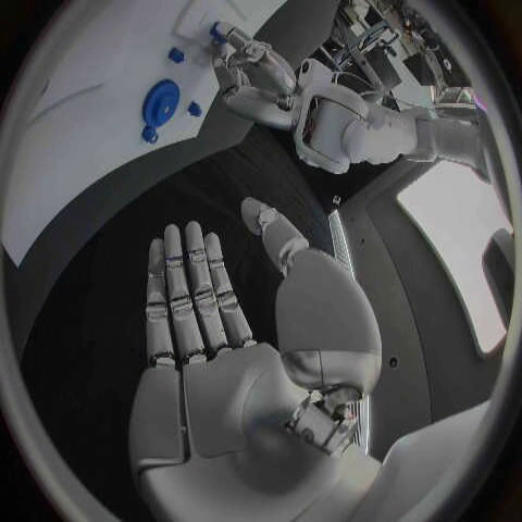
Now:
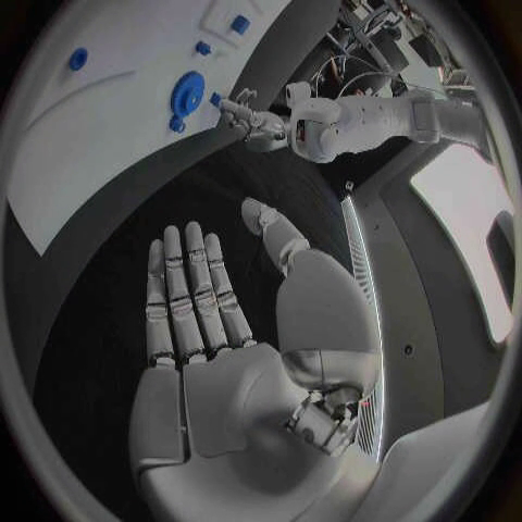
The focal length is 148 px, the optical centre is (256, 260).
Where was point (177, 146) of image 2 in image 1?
[151, 156]
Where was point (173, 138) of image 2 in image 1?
[146, 149]
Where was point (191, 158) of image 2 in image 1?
[169, 167]
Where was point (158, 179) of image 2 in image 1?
[133, 190]
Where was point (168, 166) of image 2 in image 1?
[143, 176]
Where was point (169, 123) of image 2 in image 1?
[141, 133]
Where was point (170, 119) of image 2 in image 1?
[143, 129]
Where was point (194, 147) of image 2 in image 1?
[171, 157]
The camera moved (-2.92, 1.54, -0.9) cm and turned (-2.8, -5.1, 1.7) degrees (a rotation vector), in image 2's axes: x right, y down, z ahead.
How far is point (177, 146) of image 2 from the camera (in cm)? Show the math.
Match in image 1: (151, 156)
Lens distortion: too large to triangulate
Depth ≈ 23.7 cm
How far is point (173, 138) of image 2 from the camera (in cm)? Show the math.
Match in image 1: (146, 149)
Lens distortion: too large to triangulate
Depth ≈ 19.9 cm
